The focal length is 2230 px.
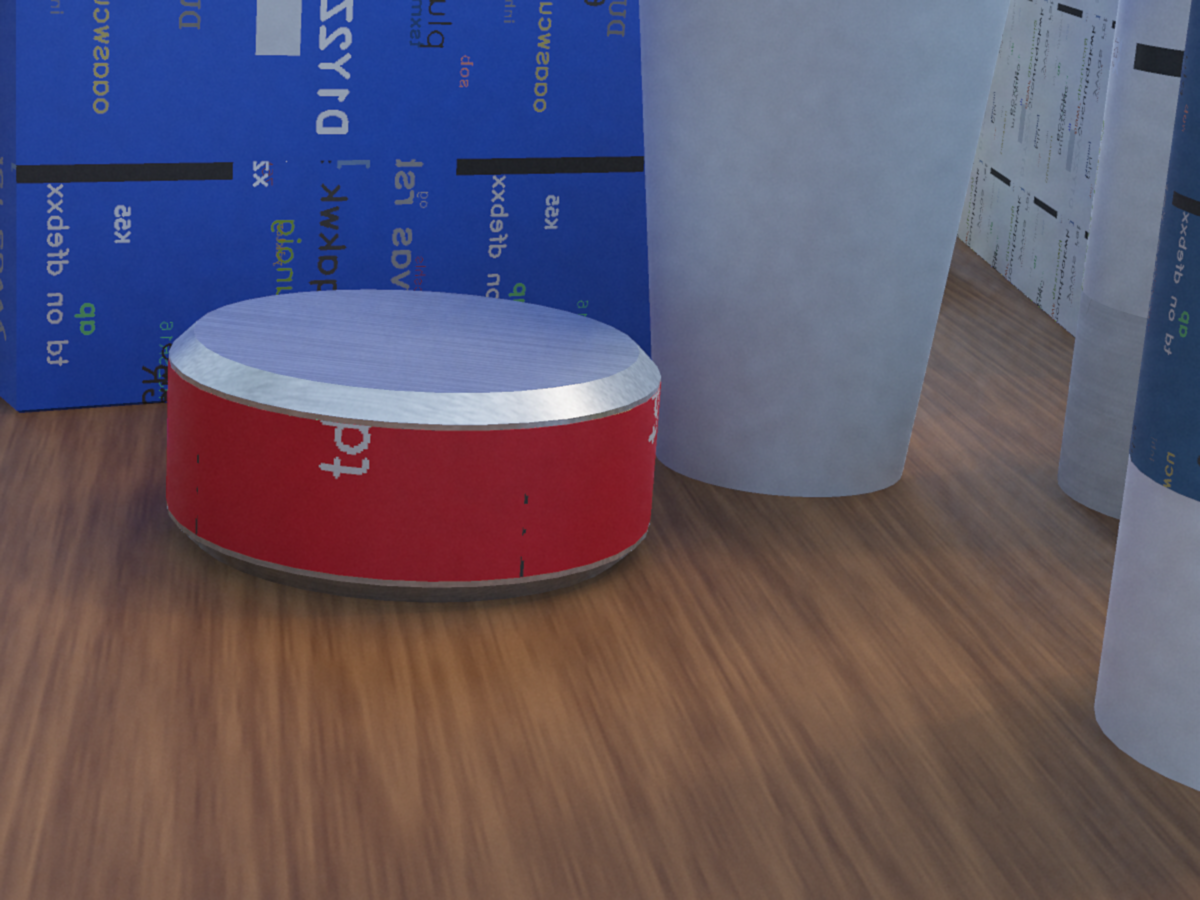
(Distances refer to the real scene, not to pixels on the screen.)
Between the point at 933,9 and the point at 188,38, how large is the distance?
5.89 inches

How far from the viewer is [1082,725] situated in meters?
0.329

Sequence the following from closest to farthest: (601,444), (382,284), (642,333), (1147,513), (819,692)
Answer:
(1147,513), (819,692), (601,444), (382,284), (642,333)

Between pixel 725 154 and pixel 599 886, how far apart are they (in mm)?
181

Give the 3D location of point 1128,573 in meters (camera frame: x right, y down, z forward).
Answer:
(0.076, 0.018, 0.319)

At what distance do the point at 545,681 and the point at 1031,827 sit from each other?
0.077m

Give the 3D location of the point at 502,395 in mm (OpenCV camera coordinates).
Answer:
(-15, -9, 354)

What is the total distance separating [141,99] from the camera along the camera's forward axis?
446 mm

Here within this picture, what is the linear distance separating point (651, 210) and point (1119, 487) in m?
0.105

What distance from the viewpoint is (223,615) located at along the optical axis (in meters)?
0.349

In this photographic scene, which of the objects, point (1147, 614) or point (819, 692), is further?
point (819, 692)

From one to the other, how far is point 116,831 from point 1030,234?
16.69 inches

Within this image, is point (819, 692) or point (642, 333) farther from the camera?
point (642, 333)

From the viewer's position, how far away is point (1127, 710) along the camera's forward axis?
0.319 metres

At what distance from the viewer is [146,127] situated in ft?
1.471

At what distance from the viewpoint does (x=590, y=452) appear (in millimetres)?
363

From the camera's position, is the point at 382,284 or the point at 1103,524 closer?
the point at 1103,524

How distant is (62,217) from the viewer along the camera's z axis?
1.459 feet

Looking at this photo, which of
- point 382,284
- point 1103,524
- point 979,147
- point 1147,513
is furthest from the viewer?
point 979,147

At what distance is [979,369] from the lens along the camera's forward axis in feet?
1.805

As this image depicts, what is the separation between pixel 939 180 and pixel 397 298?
0.341ft

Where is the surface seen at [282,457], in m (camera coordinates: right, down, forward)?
(-0.050, 0.001, 0.354)

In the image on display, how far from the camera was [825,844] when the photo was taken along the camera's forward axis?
0.284 meters
